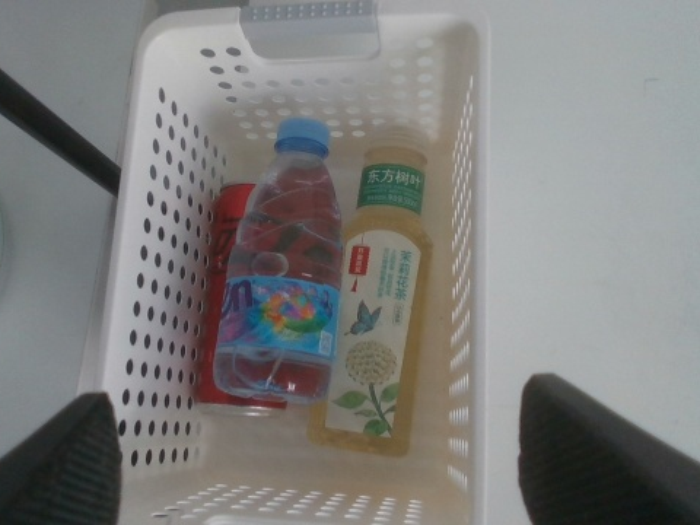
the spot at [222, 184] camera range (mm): 448
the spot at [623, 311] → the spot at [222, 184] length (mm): 269
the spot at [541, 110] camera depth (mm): 456
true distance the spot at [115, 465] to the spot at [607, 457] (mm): 78
